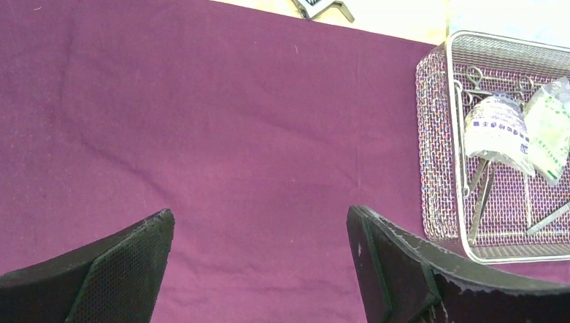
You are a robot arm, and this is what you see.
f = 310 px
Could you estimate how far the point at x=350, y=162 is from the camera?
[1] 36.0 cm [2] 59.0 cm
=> [1] 36.0 cm
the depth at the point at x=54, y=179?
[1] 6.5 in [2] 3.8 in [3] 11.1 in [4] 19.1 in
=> [3] 11.1 in
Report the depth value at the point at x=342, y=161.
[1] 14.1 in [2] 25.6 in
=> [1] 14.1 in
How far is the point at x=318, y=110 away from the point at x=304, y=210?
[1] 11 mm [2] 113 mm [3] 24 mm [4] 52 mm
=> [2] 113 mm
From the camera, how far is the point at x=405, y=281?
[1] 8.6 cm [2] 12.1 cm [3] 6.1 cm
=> [1] 8.6 cm
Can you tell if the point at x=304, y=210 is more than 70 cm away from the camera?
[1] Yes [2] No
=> [2] No
